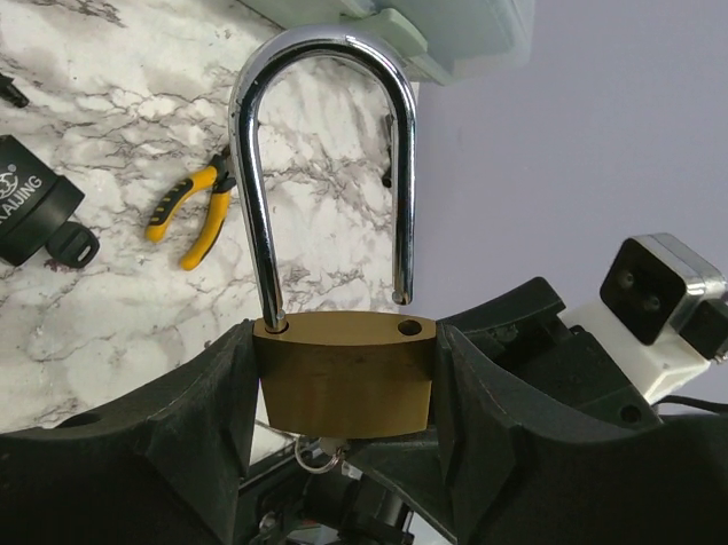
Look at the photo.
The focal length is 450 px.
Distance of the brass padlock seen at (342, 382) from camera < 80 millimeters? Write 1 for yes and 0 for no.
0
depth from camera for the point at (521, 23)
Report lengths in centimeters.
Looks like 46.5 centimeters.
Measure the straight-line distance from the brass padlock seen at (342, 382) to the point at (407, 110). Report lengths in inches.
It's about 3.1 inches.
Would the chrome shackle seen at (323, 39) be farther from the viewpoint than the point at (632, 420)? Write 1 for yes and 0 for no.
0
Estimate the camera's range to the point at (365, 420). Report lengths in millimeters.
Somewhere near 137 millimeters.
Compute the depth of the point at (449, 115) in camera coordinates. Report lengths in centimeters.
Roughly 79.9 centimeters from the viewpoint.
